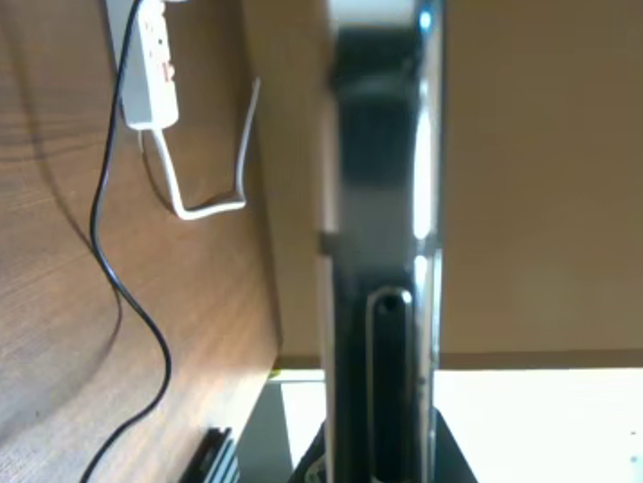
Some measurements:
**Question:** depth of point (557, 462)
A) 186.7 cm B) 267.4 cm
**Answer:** B

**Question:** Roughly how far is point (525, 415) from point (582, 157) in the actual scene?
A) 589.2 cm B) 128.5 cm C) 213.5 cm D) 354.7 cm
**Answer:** C

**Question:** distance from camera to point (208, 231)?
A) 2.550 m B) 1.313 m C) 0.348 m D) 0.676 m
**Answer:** D

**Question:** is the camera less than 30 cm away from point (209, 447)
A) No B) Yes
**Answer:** A

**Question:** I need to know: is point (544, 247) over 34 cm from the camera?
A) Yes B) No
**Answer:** A

